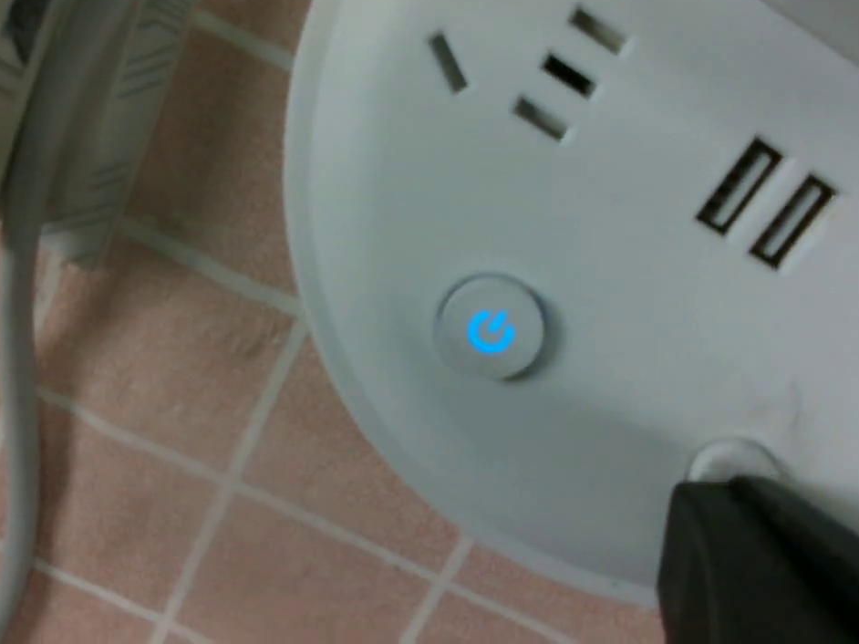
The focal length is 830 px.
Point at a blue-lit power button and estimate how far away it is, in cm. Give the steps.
Pixel: (489, 327)
Opposite edges: (439, 313), (542, 338)
Apparent span = sqrt((542 - 439)^2 + (338 - 313)^2) = 106 px
Physical span: about 1.5 cm
Depth = focal length * physical span / apparent span = 830 * 1.5 / 106 = 11.7 cm
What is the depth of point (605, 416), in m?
0.121
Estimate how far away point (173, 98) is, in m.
0.145
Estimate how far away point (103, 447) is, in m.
0.167
